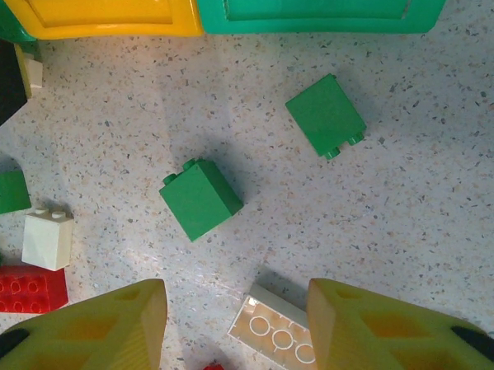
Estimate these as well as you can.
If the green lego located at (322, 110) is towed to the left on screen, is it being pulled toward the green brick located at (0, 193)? yes
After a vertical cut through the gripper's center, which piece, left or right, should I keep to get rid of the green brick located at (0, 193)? right
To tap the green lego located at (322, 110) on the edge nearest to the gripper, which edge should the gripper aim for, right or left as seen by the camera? left
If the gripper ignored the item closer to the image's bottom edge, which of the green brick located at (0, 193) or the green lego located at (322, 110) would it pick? the green lego
